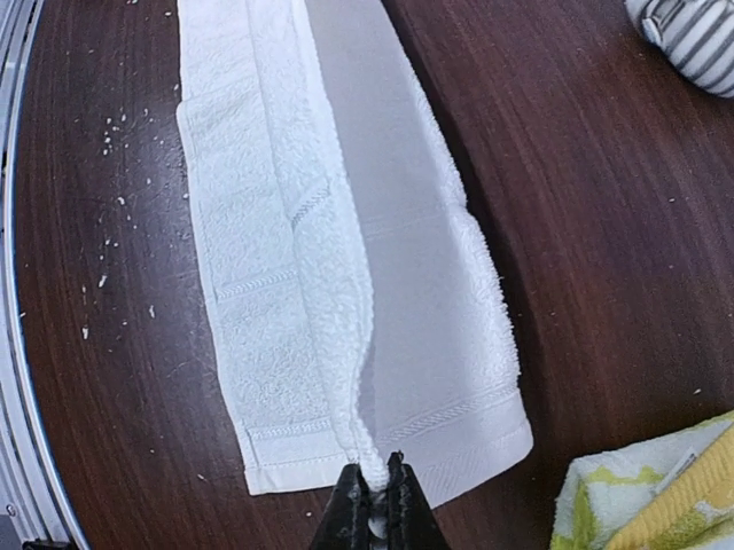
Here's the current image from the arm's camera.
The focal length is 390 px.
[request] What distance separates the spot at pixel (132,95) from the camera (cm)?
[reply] about 19.7 centimetres
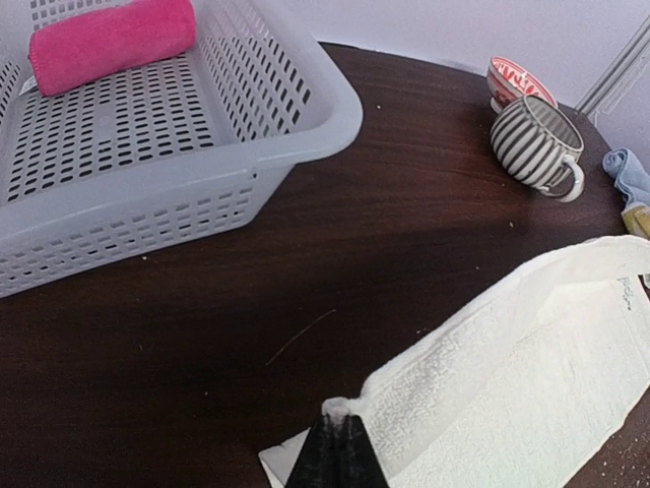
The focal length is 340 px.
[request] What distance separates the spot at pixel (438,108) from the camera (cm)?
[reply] about 36.8 centimetres
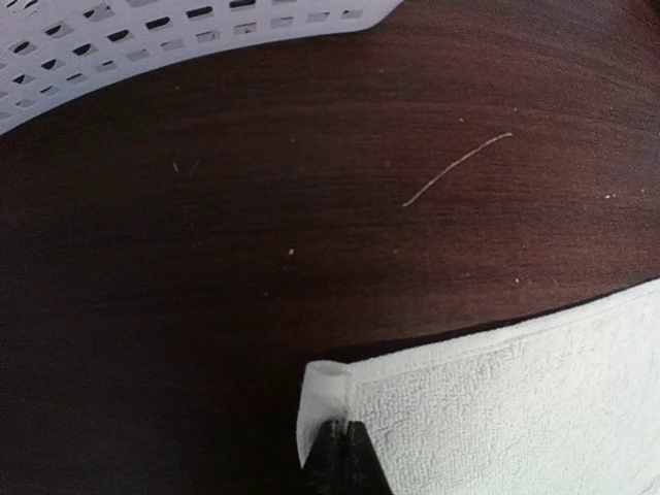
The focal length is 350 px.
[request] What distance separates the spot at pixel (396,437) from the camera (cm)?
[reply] about 9.9 centimetres
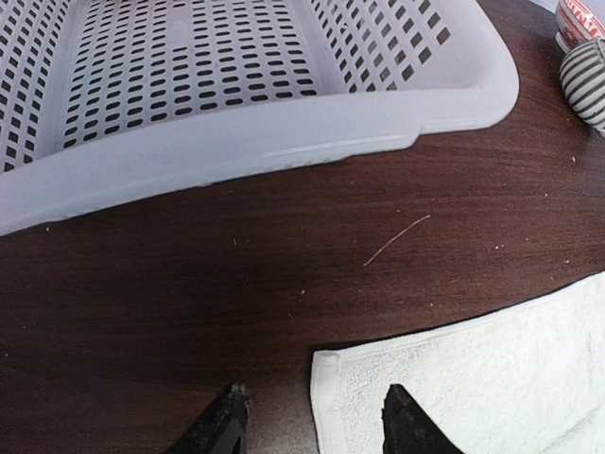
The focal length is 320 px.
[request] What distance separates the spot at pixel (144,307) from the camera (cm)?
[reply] about 15.1 centimetres
